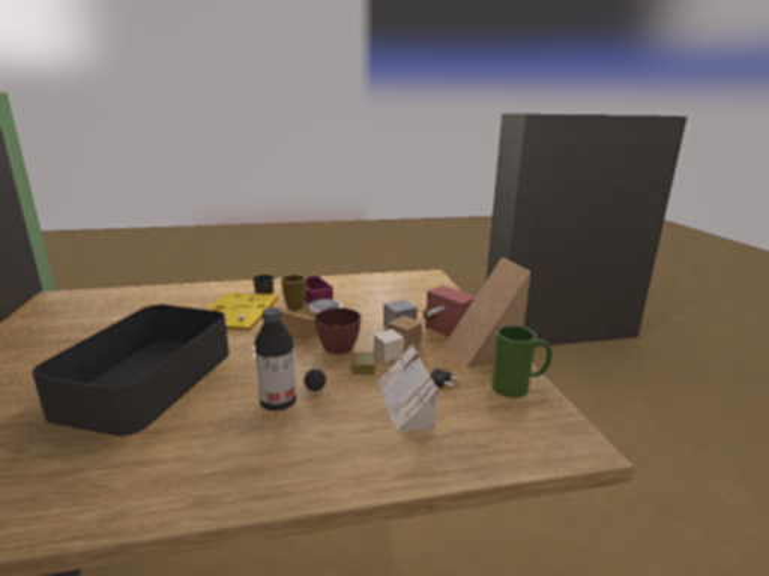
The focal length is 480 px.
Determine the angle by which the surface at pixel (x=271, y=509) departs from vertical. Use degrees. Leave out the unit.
90
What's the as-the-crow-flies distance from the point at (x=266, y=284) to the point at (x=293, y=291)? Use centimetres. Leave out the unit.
13
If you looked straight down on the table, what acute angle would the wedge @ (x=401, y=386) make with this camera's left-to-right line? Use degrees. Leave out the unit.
78
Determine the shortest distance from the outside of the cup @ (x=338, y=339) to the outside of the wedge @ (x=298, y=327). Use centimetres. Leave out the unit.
3
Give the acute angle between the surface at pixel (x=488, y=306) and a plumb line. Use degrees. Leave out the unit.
34
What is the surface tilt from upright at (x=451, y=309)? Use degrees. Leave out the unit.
0
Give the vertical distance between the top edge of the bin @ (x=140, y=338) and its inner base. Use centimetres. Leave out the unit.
8
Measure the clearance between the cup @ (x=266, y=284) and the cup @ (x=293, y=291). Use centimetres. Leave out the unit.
8
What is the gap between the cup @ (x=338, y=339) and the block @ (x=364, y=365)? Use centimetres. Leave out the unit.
3
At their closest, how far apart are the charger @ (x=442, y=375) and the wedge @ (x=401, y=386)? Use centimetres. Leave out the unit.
2
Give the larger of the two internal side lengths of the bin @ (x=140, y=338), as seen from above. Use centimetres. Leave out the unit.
28
